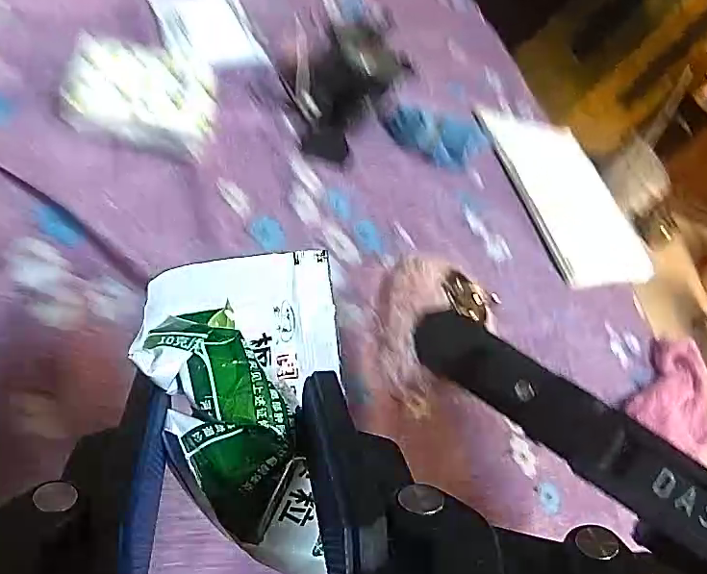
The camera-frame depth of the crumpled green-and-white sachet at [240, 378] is 11.3 cm.
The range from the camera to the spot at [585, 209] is 55.2 cm.
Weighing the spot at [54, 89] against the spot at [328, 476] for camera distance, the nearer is the spot at [328, 476].
